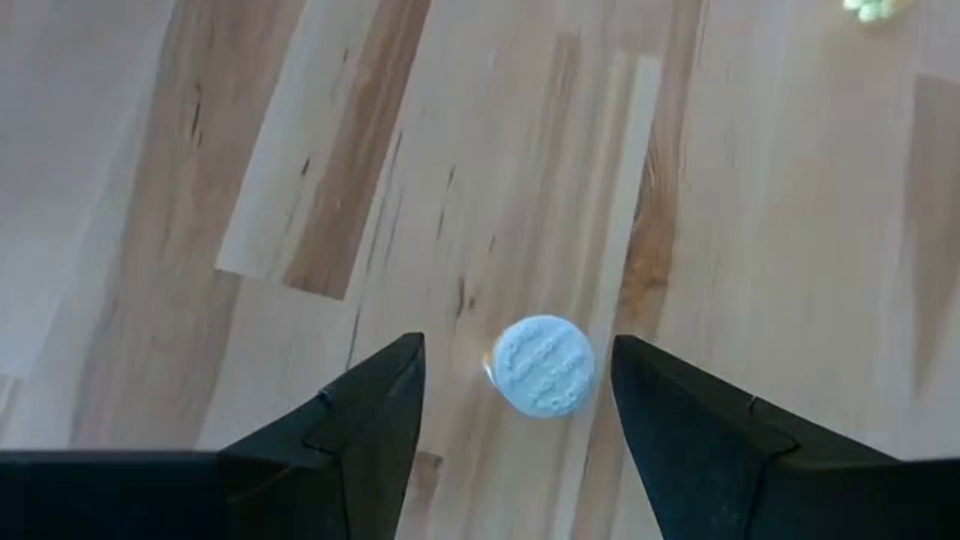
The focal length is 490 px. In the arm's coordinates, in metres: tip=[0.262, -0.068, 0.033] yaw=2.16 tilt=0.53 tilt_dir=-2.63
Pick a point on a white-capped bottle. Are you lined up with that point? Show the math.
White-capped bottle: at (540, 365)
Going straight down, the gripper lands at: (528, 359)
Error right in the image: about -0.001 m
Error up in the image: about -0.002 m
Image right, in the arm's axes = (cos(yaw), sin(yaw)) = (cos(2.16), sin(2.16)) = (-0.556, 0.831)
Image up, in the arm's axes = (-sin(yaw), cos(yaw)) = (-0.831, -0.556)
Move = error right * image right + error up * image up = -0.001 * (-0.556, 0.831) + (-0.002) * (-0.831, -0.556) = (0.002, 0.000) m
Target = tip + move = (0.262, -0.068) + (0.002, 0.000) = (0.264, -0.068) m
Distance to move = sqrt(0.002^2 + 0.000^2) = 0.002 m
Lined up (within 0.02 m)? 0.002 < 0.02, so yes
